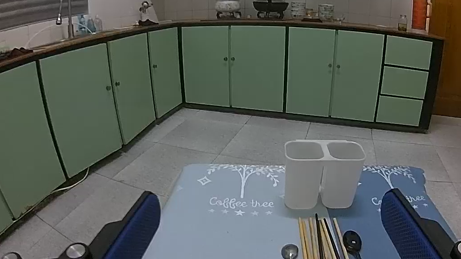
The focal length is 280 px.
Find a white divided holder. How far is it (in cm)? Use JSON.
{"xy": [318, 167], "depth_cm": 48.7}
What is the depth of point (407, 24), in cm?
204.4
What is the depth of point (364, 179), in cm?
62.2
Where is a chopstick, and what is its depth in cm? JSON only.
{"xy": [304, 239], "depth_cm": 44.9}
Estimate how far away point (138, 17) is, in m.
2.365
